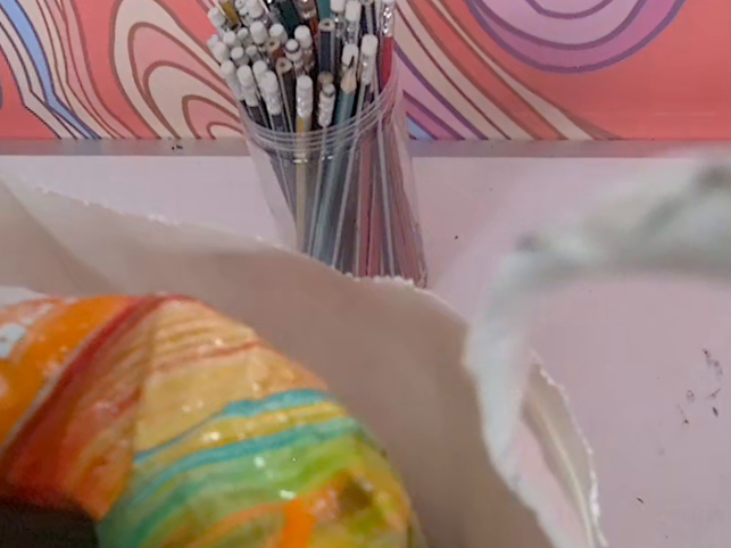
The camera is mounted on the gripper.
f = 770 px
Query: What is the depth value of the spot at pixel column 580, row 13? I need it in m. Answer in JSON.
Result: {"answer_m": 0.520}
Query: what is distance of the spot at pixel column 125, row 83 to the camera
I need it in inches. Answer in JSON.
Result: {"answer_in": 25.2}
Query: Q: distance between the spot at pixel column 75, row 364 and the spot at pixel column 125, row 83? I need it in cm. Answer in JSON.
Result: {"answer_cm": 56.5}
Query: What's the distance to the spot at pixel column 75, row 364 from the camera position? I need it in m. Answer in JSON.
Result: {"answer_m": 0.117}
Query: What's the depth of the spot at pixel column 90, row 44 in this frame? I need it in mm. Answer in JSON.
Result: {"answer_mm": 623}
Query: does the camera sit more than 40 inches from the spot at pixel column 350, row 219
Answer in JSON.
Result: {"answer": false}
